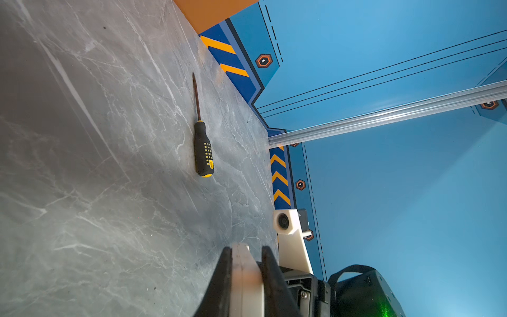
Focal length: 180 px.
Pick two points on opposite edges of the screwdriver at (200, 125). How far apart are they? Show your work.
Actual span ~ 18.0 cm
Endpoints: (195, 80), (206, 177)
Span in the image = sqrt((206 - 195)**2 + (177 - 80)**2) = 98 px
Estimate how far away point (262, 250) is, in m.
0.090
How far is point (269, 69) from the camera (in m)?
0.502
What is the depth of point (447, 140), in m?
0.641
